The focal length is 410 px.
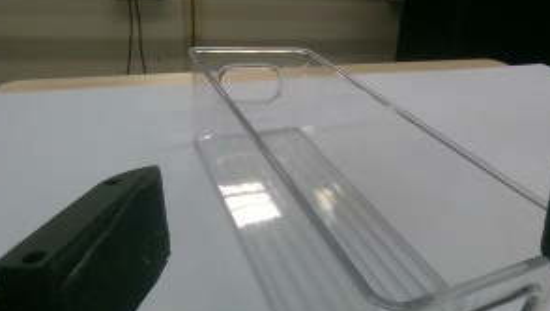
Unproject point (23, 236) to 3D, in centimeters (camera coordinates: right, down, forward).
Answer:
(-14.1, 4.6, 24.2)

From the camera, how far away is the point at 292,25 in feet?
5.641

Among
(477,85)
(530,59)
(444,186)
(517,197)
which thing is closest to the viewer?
(517,197)

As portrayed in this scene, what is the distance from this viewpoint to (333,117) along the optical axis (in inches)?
12.23

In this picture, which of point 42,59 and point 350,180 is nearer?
point 350,180

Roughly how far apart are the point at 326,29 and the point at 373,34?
27.4cm

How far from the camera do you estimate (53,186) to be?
0.285 m

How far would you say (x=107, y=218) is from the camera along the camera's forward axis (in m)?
0.076

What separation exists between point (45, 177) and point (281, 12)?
151.5 cm

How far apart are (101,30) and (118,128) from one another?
1.203 m

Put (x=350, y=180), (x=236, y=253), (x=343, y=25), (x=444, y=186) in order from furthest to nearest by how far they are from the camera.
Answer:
(x=343, y=25), (x=350, y=180), (x=236, y=253), (x=444, y=186)

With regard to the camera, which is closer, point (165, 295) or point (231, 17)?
point (165, 295)

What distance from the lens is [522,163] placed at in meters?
0.350

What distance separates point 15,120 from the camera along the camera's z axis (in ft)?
1.172

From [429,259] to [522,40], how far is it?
1349mm

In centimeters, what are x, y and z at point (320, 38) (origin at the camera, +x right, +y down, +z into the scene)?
(20.9, -52.4, 180.8)

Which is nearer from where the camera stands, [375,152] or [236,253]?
[236,253]

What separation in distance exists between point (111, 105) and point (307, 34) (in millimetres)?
1489

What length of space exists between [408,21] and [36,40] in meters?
1.255

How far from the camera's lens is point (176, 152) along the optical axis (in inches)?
12.98

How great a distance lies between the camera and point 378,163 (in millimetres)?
264

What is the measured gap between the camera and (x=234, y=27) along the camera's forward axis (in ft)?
5.305

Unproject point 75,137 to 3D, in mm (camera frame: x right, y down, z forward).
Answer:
(-158, -14, 341)
